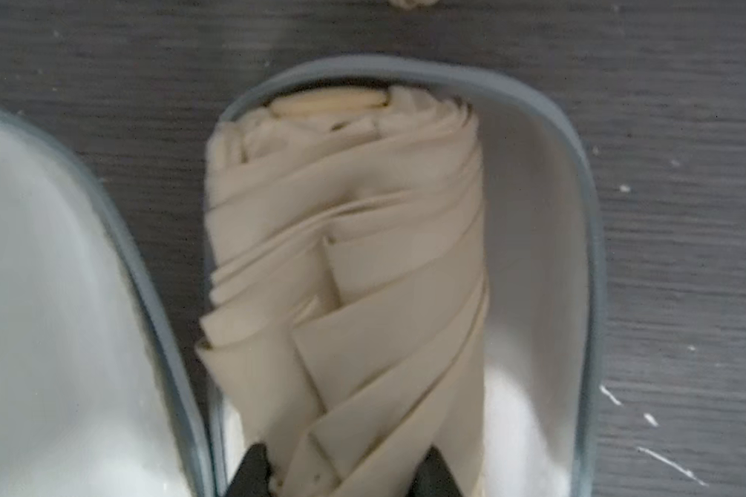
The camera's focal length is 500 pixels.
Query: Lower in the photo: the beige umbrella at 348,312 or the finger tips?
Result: the finger tips
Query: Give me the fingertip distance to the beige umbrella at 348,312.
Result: 37 millimeters
